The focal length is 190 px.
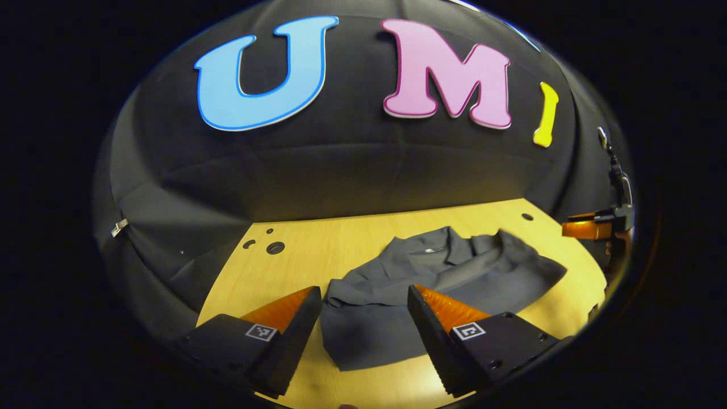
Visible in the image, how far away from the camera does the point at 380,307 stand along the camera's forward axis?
27.9cm

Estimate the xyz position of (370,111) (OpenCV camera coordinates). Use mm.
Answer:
(15, -219, 312)

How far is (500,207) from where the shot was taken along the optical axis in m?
0.535

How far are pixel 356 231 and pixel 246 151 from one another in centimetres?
36.7

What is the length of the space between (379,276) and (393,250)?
8.0 cm

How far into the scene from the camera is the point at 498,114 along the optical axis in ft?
1.001

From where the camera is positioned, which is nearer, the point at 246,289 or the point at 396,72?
the point at 396,72

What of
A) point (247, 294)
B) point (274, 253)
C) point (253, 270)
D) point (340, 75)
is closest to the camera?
point (340, 75)

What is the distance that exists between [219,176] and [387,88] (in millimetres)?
465

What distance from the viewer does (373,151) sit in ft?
1.252

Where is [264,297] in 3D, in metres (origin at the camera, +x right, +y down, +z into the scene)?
(-0.202, 0.208, 0.291)

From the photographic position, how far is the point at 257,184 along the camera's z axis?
1.352 ft

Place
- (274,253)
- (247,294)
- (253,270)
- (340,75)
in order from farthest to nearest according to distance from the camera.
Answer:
(274,253)
(253,270)
(247,294)
(340,75)

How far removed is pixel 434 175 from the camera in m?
0.448

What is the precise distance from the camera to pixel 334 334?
219 millimetres

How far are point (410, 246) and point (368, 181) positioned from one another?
20.8 centimetres

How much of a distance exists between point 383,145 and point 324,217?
29.4 centimetres

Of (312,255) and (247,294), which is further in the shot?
(312,255)

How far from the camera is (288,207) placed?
493mm

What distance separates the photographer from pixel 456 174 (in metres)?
0.450

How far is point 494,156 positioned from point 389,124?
334 mm

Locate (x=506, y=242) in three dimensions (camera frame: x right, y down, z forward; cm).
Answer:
(35.8, 9.5, 34.4)

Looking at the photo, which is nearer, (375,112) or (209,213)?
(375,112)
